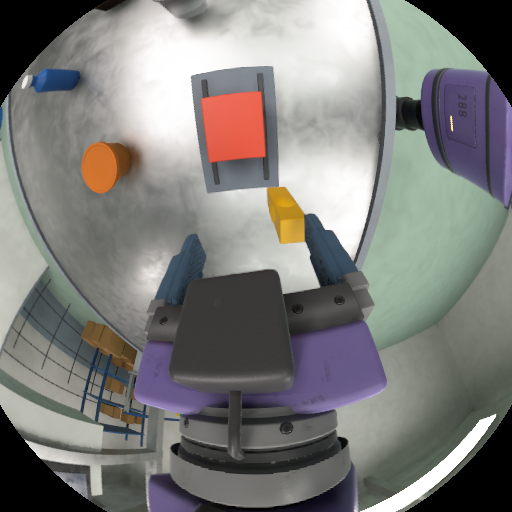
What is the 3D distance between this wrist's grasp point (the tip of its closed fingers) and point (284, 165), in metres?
0.224

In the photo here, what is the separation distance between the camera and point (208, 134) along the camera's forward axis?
18.1 cm

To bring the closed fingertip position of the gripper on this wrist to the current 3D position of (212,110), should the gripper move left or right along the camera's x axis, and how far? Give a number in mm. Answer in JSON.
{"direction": "left", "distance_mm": 49}

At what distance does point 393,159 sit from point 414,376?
7.006 meters

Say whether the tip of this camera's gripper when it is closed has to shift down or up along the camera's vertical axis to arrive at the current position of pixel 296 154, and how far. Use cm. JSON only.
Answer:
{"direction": "up", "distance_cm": 17.4}

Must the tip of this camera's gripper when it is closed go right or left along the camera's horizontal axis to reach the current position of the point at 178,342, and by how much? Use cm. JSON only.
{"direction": "left", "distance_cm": 1.7}

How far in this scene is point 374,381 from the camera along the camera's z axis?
3.8cm

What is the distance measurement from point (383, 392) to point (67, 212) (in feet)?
23.156

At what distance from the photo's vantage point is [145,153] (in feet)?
0.873

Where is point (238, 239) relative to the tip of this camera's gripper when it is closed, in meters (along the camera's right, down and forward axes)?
(-0.037, -0.021, 0.255)

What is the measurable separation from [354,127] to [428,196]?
1.958 m

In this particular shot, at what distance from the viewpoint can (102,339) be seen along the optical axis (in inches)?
91.11

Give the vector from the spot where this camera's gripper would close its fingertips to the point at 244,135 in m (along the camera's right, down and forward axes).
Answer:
(-0.010, -0.131, 0.028)

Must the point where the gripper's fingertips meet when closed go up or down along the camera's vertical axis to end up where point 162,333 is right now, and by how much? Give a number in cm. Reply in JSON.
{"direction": "down", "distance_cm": 5.2}

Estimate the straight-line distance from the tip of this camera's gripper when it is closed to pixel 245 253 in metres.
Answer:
0.283

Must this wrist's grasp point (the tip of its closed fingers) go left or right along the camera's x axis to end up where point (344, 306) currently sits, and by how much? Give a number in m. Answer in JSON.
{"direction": "right", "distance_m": 0.039}

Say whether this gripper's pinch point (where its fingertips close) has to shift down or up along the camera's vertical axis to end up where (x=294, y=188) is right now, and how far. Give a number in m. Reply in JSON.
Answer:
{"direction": "up", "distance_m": 0.119}

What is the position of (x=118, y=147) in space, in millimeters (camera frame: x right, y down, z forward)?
(-264, -208, 225)

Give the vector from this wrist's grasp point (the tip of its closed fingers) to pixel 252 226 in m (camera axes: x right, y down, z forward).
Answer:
(-0.004, -0.048, 0.235)

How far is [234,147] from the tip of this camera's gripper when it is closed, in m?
0.127
